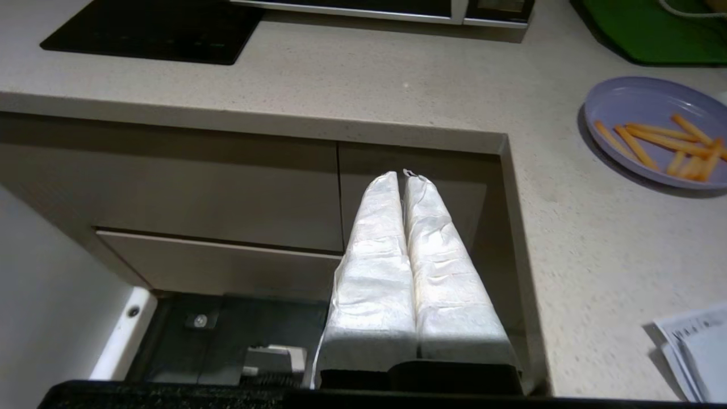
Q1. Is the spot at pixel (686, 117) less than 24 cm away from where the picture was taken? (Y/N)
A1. N

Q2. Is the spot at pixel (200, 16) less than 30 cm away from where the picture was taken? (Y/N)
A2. N

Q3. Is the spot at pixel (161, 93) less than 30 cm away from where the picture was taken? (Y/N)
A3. N

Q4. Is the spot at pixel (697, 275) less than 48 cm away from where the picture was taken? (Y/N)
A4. Y

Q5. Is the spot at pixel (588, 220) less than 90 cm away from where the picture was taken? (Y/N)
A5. Y

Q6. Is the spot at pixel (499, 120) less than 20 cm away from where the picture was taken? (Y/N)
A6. N

